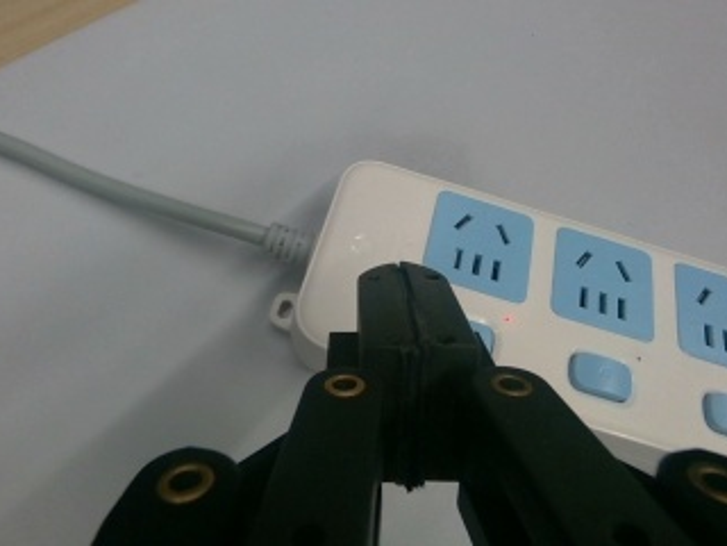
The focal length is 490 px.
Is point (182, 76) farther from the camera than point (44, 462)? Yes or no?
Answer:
yes
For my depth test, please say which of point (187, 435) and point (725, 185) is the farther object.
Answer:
point (725, 185)
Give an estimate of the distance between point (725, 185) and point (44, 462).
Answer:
11.6 in
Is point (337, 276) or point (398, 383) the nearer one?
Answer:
point (398, 383)
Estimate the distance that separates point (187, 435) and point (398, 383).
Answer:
3.8 in
